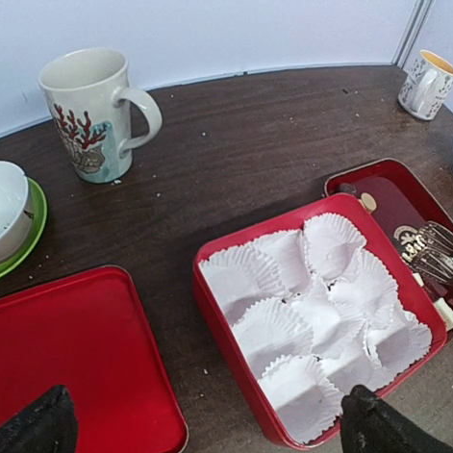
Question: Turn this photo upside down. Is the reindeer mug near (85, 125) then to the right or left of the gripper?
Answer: right

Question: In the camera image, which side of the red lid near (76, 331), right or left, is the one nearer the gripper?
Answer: right

